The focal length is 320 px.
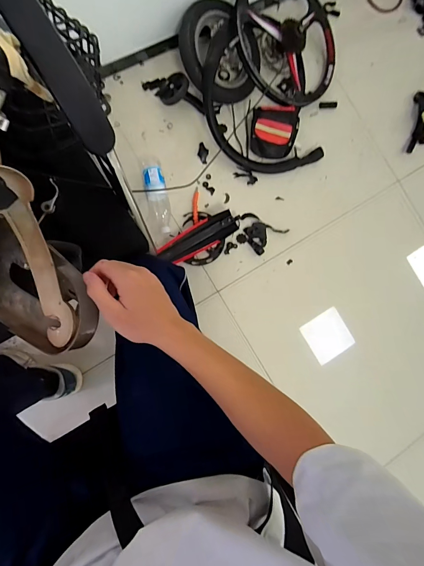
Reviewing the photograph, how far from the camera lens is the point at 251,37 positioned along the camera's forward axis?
1.05 meters

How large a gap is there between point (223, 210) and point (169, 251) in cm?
22.6

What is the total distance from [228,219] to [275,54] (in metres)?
0.62

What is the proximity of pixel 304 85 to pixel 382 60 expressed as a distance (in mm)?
359

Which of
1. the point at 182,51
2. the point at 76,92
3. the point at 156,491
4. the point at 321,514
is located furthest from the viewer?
the point at 182,51

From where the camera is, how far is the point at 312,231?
1093 millimetres

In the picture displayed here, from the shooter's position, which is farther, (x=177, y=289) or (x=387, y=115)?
(x=387, y=115)

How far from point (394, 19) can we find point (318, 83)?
1.397 feet

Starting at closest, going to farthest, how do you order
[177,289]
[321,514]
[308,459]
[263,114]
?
[321,514], [308,459], [177,289], [263,114]

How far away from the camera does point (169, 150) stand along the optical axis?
3.453 ft

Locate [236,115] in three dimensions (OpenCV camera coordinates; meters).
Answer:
(0.084, -0.567, 1.083)

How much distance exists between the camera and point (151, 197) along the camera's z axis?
1009mm

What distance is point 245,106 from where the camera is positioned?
109.9 centimetres

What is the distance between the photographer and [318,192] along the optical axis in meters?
1.12

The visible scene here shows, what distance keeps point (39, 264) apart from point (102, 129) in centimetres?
19.3

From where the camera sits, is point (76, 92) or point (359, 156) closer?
point (76, 92)

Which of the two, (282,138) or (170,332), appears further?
(282,138)

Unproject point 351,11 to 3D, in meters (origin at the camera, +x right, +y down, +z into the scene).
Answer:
(0.540, -1.050, 1.236)

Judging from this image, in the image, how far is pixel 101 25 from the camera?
3.565 feet

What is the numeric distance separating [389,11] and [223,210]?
1.04 meters

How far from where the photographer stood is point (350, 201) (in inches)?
44.21

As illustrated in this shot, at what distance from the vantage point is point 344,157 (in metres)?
1.15

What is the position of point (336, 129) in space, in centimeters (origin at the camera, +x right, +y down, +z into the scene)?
(45.1, -55.2, 115.3)
